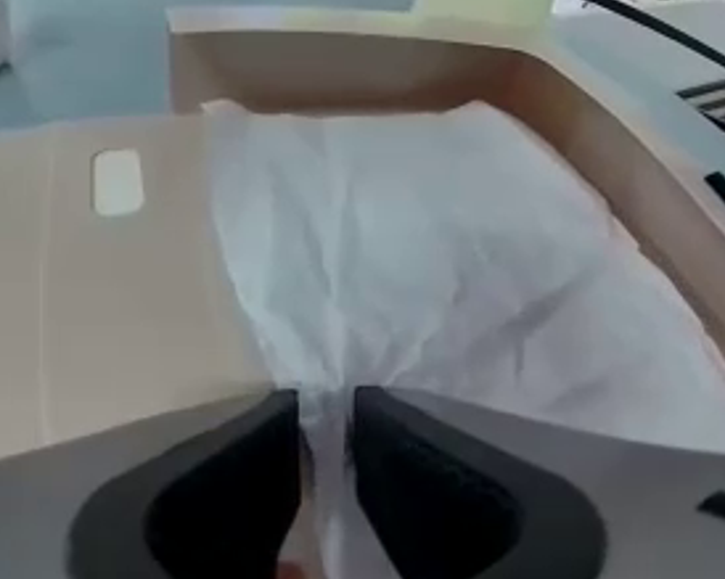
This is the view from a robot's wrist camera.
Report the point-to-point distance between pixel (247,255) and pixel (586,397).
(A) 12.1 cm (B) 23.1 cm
(A) 12.1 cm
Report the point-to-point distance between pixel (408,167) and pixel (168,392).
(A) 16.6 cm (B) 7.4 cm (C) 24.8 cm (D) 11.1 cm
(D) 11.1 cm
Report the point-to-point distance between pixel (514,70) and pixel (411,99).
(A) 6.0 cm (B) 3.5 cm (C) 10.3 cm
(A) 6.0 cm
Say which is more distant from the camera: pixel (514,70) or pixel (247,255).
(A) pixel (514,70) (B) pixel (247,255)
(A) pixel (514,70)
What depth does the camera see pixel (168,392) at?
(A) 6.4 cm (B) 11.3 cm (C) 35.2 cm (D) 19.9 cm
(B) 11.3 cm
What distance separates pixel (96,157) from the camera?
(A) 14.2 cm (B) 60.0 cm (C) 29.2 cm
(A) 14.2 cm
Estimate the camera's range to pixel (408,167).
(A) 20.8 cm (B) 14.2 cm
(B) 14.2 cm
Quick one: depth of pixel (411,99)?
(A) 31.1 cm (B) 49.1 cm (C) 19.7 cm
(C) 19.7 cm
